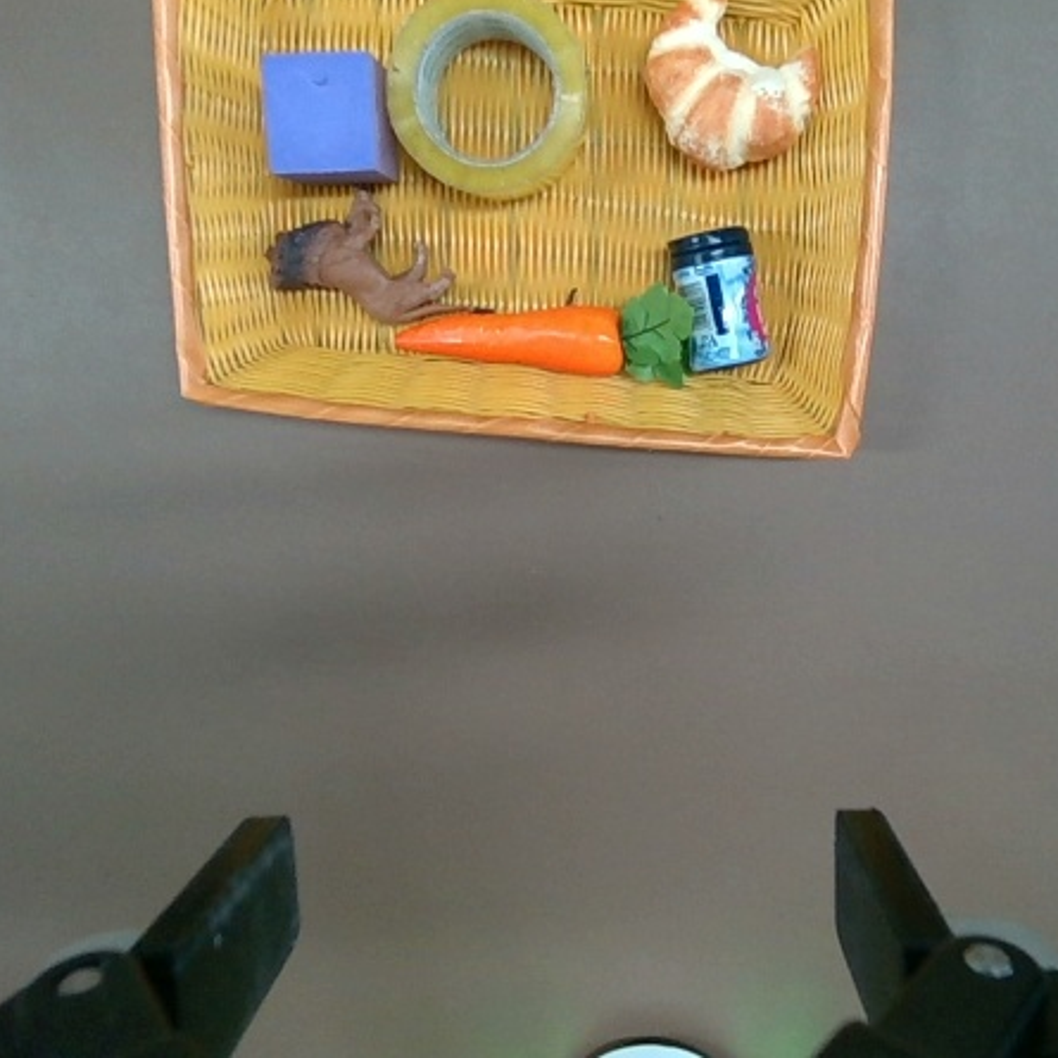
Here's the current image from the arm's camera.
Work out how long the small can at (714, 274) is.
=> Approximately 8 cm
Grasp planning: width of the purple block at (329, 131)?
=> Approximately 7 cm
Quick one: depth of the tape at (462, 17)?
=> Approximately 50 cm
